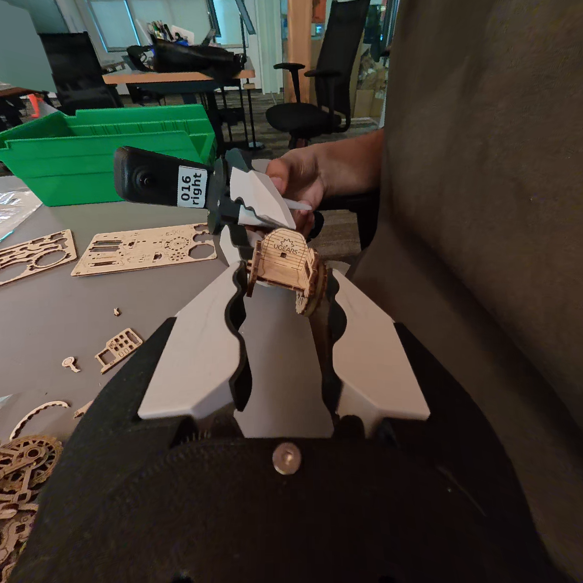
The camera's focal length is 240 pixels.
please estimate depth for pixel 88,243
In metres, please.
0.342
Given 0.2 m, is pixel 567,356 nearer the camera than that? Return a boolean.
True
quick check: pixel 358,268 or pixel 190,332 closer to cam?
pixel 190,332
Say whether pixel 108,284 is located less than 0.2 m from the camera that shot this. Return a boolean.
False
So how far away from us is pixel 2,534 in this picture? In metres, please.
0.119
